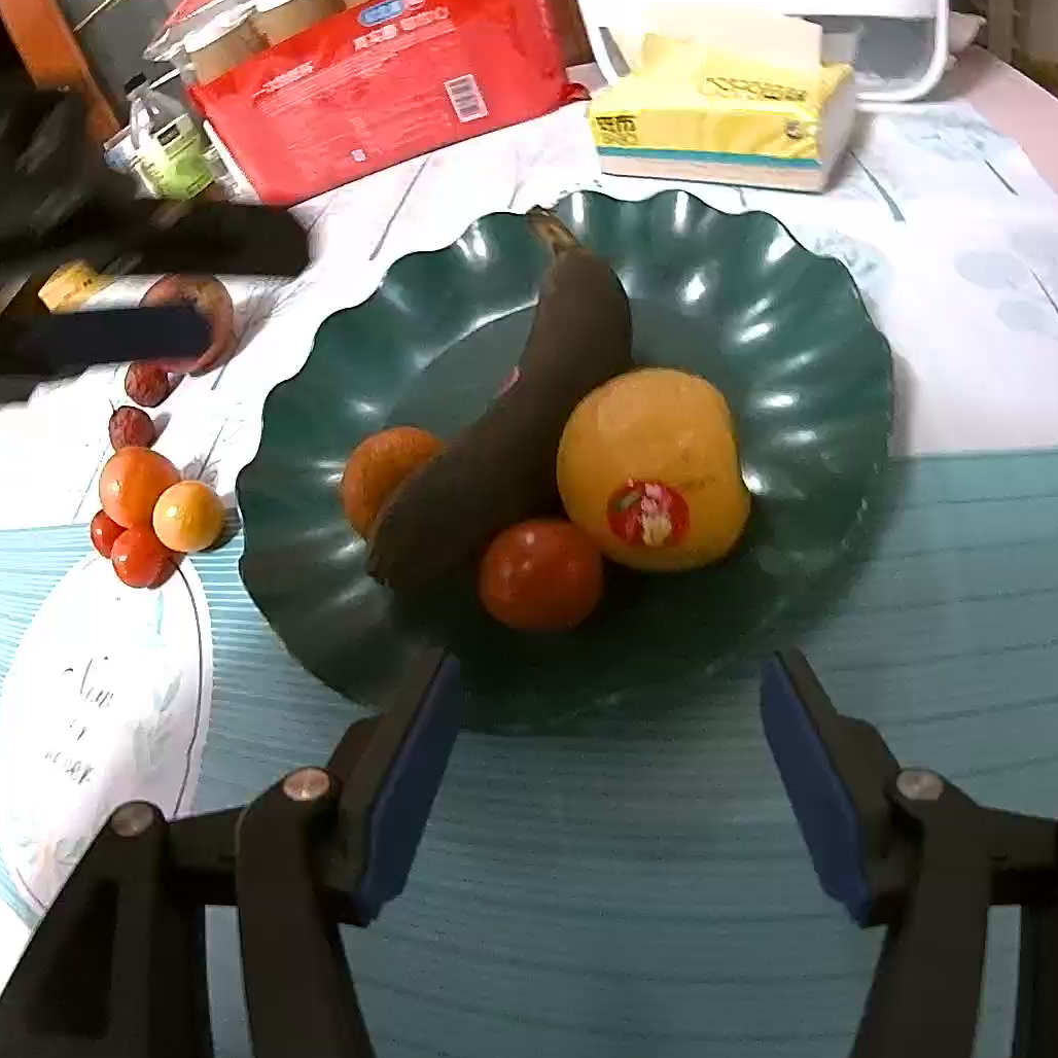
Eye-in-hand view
Input: After trading the spots of the yellow fruit seen at [650, 482] and the orange fruit seen at [136, 478], which way would the yellow fruit seen at [650, 482] have moved in the picture, right or left?
Output: Left
Input: If the robot exchanged the positions of the orange fruit seen at [136, 478] and the dark long fruit seen at [491, 478], would the dark long fruit seen at [491, 478] appear on the left or right of the orange fruit seen at [136, 478]?
Output: Left
Input: Knock the yellow fruit seen at [650, 482] into the dark long fruit seen at [491, 478]: which way does the dark long fruit seen at [491, 478] go on camera, left or right?
Output: Left
Input: Suppose you list the objects from nearest to farthest relative to the camera. Is the orange fruit seen at [136, 478] listed earlier than the yellow fruit seen at [650, 482]?
Output: No
